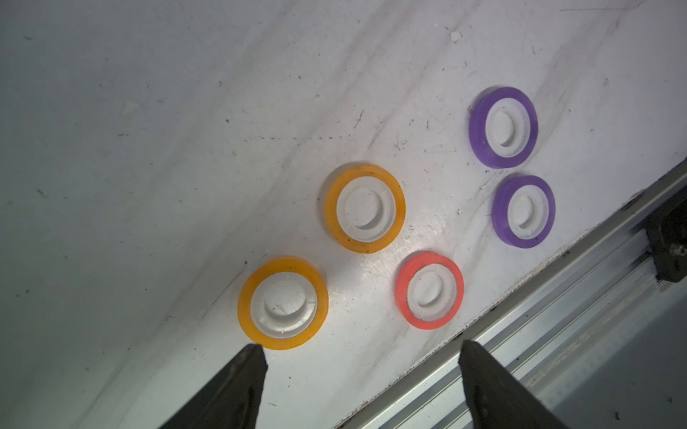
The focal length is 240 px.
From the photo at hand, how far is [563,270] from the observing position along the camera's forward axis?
0.210m

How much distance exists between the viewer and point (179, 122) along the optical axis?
12.9 centimetres

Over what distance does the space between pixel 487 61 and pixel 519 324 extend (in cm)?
19.8

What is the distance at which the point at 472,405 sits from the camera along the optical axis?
0.277 feet

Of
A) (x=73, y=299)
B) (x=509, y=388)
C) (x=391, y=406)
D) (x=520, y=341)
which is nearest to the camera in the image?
(x=509, y=388)

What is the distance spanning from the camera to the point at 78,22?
0.115 metres

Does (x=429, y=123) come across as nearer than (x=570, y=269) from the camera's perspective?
Yes

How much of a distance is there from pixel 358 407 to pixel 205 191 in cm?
17.2

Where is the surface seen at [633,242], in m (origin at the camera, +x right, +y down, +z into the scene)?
(0.265, 0.024, 0.227)

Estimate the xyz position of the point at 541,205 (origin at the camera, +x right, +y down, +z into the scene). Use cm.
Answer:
(15.2, -0.7, 19.5)

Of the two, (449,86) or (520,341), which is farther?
(520,341)

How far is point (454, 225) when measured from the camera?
7.04 inches

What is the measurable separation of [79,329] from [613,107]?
0.402 metres

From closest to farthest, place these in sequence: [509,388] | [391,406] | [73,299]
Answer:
1. [509,388]
2. [73,299]
3. [391,406]

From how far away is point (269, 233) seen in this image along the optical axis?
14.7 centimetres

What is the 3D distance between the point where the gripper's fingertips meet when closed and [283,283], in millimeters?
72

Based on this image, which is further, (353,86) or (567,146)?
(567,146)

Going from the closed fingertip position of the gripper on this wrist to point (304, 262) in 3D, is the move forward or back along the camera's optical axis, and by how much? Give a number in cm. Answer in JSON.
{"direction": "forward", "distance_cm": 5.8}

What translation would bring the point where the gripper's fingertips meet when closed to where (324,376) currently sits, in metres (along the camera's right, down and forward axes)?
(-0.020, 0.054, 0.070)

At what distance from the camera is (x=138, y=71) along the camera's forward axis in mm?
123

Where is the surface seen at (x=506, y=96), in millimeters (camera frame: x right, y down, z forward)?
(112, -81, 176)

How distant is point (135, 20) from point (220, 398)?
6.51 inches

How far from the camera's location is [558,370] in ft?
0.726

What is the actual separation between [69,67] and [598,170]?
14.24 inches

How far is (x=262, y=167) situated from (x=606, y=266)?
0.306 metres

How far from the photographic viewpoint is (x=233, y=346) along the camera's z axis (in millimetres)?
149

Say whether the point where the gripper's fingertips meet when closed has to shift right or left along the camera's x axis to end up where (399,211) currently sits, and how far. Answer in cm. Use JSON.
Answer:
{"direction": "right", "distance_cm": 3.1}
